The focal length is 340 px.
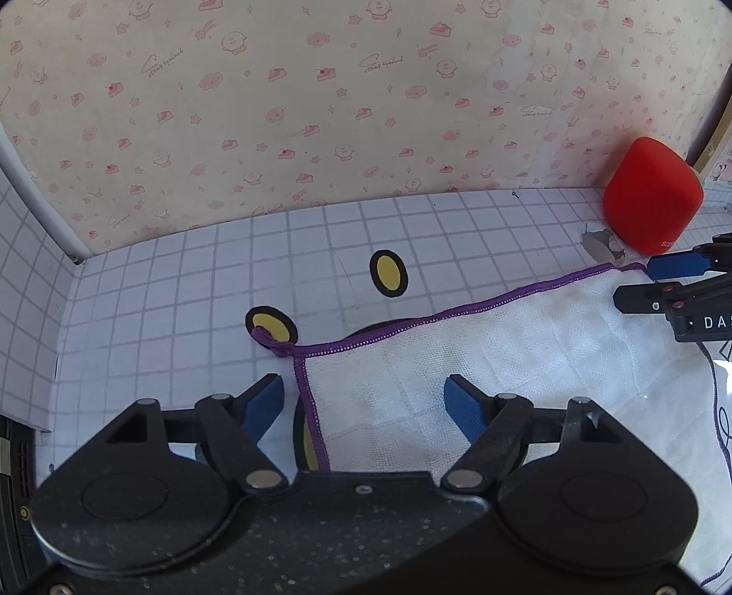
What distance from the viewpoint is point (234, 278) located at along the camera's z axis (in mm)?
195

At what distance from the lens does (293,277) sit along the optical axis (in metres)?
0.196

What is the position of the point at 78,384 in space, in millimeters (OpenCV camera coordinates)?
(-179, 54, 154)

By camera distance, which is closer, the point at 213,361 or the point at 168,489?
the point at 168,489

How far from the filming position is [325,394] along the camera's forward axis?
0.159 meters

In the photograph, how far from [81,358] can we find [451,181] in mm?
287

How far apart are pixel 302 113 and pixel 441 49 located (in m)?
0.084

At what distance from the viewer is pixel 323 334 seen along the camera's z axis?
0.177 m

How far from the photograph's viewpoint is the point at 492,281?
0.196 meters

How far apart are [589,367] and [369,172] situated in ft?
0.606

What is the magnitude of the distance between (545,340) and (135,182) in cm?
26.6

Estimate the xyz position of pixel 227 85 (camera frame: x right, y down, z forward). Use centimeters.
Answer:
(-6.8, -10.8, 13.7)

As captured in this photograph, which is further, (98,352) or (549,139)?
(549,139)

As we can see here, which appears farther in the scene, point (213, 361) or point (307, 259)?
point (307, 259)

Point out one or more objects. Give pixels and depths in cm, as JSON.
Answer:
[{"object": "papered wall", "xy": [320, 105], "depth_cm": 16.3}, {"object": "white towel", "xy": [493, 362], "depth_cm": 16.6}]

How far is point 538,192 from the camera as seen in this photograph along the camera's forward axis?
0.793ft

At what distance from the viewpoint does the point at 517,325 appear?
0.179m

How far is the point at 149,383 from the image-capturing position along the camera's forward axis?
0.159 meters
